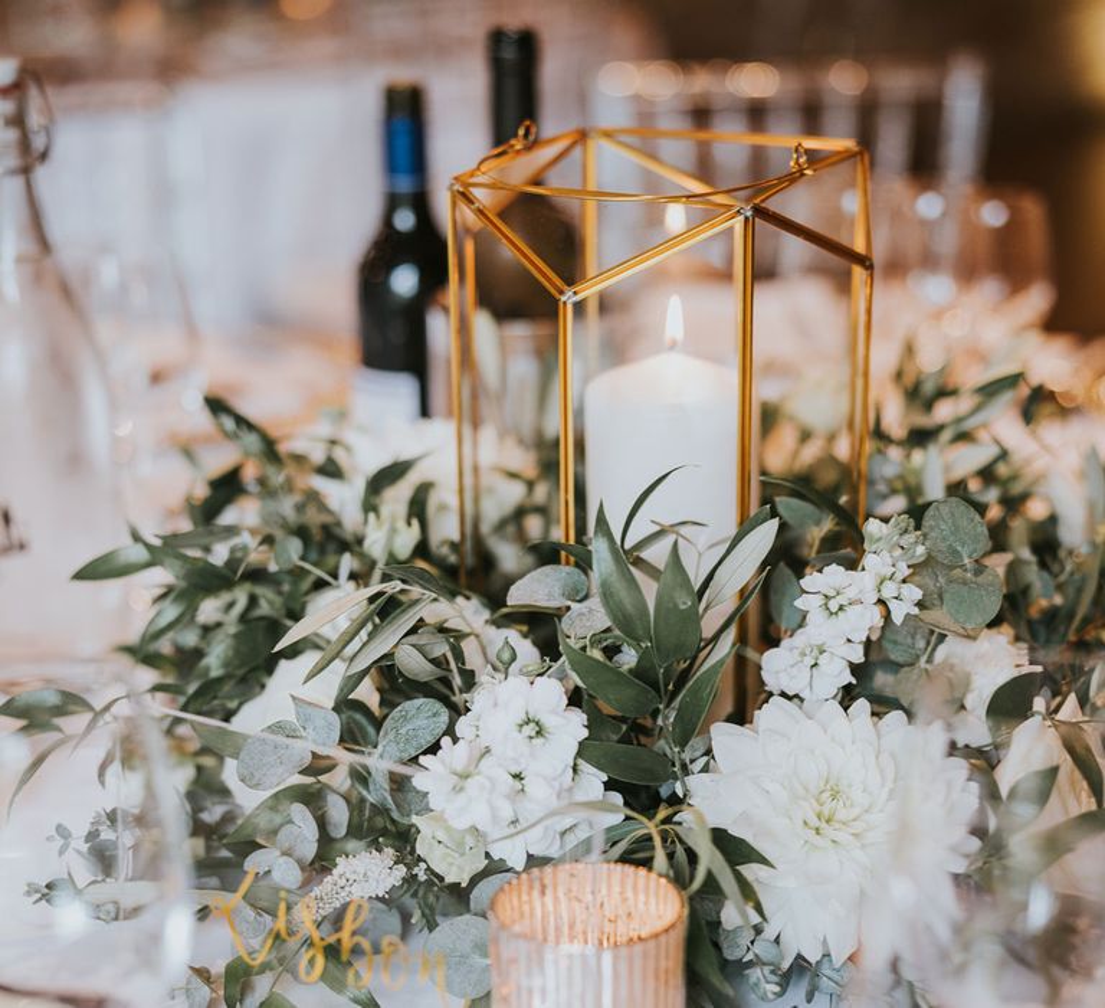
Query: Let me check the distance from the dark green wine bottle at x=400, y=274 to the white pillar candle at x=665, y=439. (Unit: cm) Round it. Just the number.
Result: 43
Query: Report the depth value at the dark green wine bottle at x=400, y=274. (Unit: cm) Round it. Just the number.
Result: 130
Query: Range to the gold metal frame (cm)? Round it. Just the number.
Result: 96
